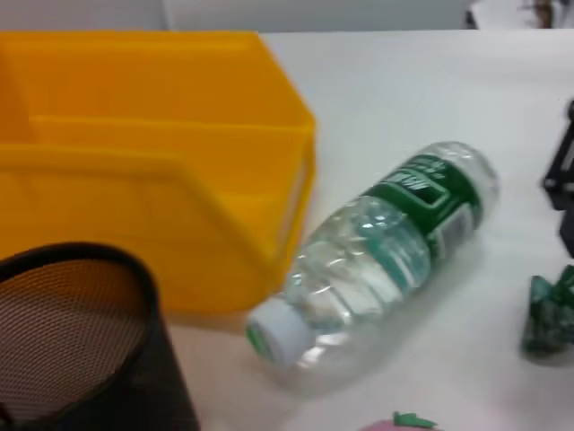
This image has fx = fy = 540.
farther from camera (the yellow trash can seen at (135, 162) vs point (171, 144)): Point (171, 144).
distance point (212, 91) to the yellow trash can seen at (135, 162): 13.2 centimeters.
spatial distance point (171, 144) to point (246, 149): 5.5 centimeters.
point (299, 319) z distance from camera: 26.1 centimeters.
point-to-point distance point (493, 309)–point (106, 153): 22.0 centimeters.
